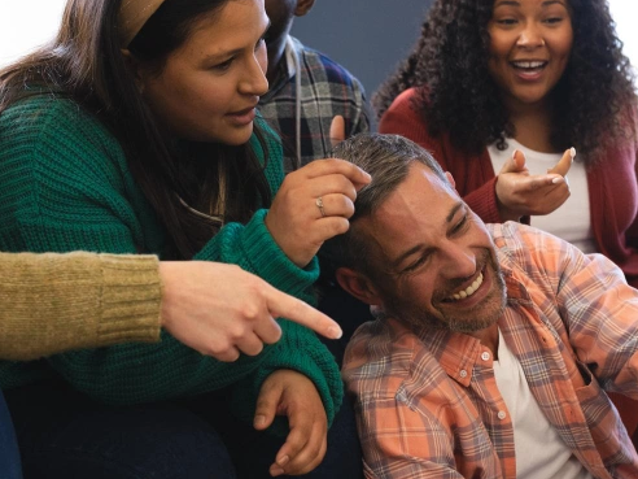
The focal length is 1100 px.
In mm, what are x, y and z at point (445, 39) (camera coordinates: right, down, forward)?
(279, -440, 2483)

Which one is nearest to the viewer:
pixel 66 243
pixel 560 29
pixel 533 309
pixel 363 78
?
pixel 66 243

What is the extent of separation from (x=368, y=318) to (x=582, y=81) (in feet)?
2.78

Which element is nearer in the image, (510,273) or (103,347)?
(103,347)

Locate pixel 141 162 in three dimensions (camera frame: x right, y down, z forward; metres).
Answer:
(-0.24, -0.10, 1.51)

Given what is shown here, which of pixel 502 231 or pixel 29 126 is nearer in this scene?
pixel 29 126

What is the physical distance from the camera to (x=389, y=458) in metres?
1.45

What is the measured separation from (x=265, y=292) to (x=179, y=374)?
0.82ft

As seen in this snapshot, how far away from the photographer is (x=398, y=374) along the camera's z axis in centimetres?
152

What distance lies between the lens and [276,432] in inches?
55.9

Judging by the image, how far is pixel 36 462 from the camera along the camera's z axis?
131 cm

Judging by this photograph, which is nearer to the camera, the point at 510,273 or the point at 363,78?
the point at 510,273

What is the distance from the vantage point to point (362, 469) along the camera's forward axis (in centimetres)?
146

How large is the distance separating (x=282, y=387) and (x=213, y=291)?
0.31 metres

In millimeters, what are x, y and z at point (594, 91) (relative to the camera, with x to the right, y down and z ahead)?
(581, -310, 2372)

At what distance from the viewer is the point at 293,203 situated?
1.36 metres

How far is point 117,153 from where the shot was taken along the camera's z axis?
4.85 ft

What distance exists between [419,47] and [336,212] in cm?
130

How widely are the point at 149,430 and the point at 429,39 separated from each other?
1.49m

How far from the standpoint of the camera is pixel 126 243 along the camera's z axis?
140 centimetres

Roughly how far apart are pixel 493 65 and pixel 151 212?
1.14 meters

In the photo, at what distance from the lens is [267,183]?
1731 mm

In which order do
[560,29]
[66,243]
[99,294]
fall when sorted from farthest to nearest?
[560,29], [66,243], [99,294]
